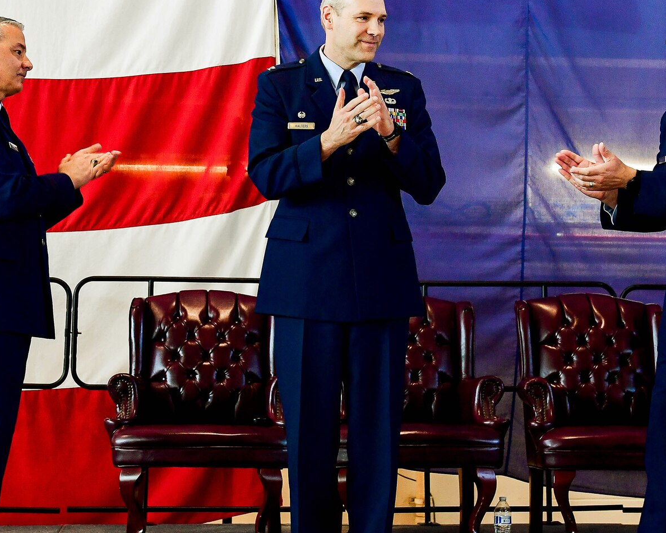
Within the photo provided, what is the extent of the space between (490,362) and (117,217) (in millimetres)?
1830

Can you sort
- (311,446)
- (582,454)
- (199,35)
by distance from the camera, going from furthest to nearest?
(199,35) → (582,454) → (311,446)

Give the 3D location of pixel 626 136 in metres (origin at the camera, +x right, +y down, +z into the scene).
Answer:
(1.39, -0.61, 5.41)

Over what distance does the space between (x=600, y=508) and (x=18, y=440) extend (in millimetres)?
2618

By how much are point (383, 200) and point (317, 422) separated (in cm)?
60

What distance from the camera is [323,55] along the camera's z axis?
121 inches

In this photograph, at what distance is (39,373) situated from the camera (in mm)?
5153

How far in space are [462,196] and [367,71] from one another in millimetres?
2326

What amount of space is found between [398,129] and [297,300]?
502 millimetres

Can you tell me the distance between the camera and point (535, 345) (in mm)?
4951

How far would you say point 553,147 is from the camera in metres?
5.37

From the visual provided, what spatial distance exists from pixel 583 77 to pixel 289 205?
280 centimetres

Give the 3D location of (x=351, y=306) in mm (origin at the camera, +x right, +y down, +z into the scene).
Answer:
(45, 98, 2884)

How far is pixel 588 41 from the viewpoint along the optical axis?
5.38 m

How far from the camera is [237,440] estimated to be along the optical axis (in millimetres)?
4395

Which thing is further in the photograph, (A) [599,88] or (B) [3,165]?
(A) [599,88]

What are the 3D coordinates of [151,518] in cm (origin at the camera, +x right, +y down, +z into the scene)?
(-80, 111, 514)

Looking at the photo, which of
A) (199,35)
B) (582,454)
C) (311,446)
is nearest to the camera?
(311,446)

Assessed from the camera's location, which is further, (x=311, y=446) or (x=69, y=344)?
(x=69, y=344)

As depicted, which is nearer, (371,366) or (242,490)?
(371,366)

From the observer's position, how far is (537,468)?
4.66 metres

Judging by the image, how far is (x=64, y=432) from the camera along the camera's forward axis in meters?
5.17

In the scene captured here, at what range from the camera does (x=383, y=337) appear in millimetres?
2952
